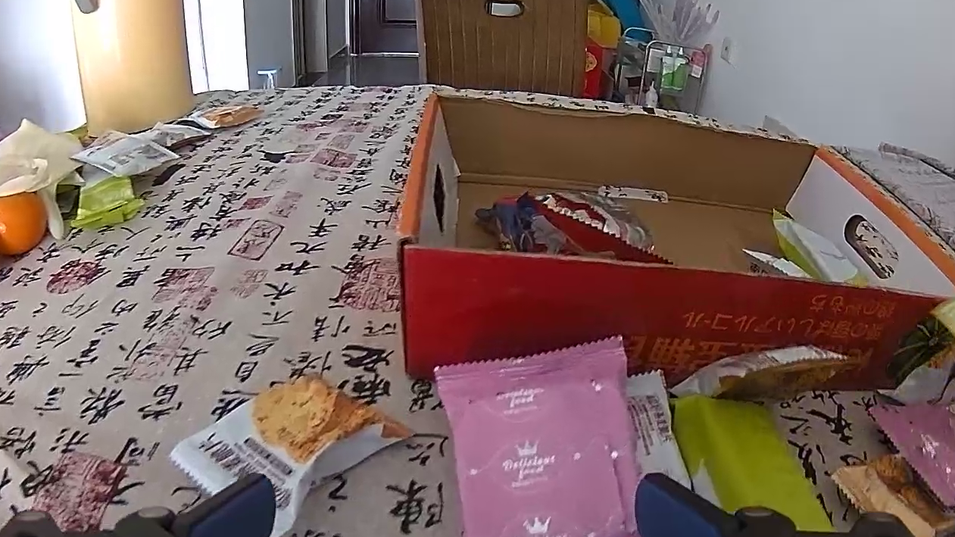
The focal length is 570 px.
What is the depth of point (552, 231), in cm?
23.7
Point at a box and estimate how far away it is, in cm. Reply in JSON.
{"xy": [473, 299], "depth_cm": 22.2}
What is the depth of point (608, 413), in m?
0.195
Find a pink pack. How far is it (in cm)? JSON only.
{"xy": [544, 449], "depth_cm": 18.9}
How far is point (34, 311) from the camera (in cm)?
28.1
